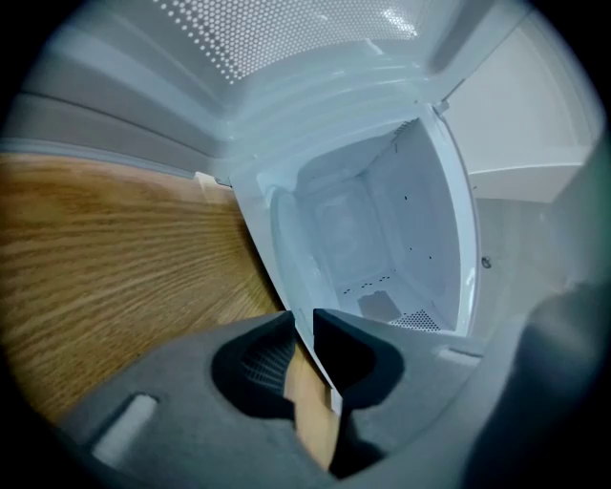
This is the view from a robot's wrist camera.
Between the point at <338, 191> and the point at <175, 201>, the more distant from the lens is the point at <338, 191>.
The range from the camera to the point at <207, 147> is 7.0 cm.
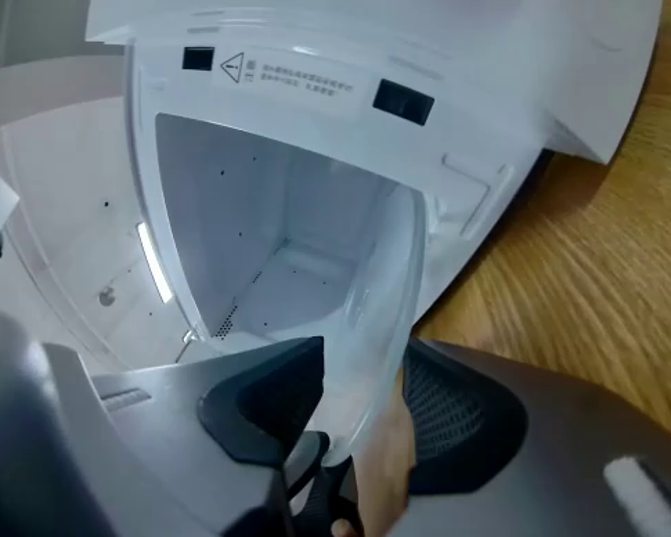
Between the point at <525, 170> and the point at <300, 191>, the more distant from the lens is the point at <300, 191>.
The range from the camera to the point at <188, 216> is 16.5 cm.
